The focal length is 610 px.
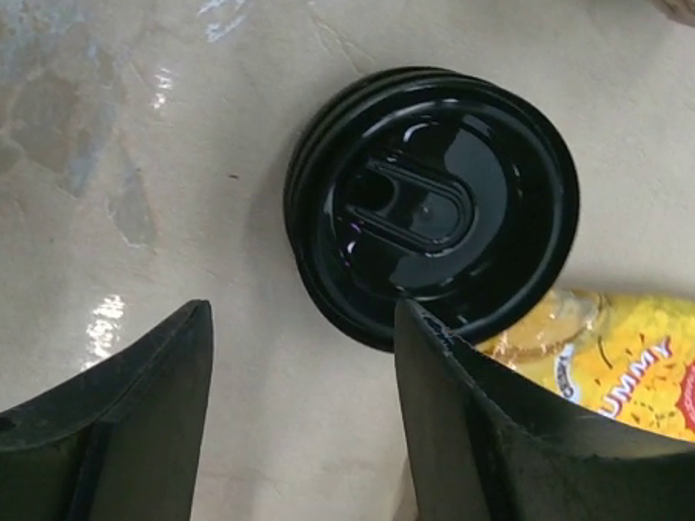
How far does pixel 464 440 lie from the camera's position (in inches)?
3.34

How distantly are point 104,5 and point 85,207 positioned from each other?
0.065 m

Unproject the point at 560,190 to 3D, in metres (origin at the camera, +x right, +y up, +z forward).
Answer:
(0.066, 0.022, 0.193)

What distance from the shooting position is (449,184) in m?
0.203

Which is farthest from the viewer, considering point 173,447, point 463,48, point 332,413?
point 332,413

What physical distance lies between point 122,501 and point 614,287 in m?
0.263

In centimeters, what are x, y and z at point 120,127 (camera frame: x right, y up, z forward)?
(-7.4, 4.4, 19.3)

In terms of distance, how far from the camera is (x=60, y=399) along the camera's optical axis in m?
0.084

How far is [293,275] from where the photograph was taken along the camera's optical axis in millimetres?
230

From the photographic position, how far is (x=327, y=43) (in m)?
0.210

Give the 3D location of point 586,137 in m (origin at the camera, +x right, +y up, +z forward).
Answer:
(0.101, 0.052, 0.262)

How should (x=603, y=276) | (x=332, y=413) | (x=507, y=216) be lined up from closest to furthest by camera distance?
(x=507, y=216), (x=332, y=413), (x=603, y=276)

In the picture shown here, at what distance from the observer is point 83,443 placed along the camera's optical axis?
0.065 metres

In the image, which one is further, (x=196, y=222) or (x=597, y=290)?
(x=597, y=290)

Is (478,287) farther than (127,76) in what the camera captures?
Yes

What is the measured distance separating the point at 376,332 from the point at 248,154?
76 millimetres

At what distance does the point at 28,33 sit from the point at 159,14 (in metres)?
0.040

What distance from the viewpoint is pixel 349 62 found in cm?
21.5

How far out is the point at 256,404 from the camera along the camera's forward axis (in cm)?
23.9

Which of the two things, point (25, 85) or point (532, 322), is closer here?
point (25, 85)

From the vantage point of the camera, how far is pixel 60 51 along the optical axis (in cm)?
18.0

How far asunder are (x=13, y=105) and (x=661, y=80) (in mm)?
258

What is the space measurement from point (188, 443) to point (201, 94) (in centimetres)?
12.4
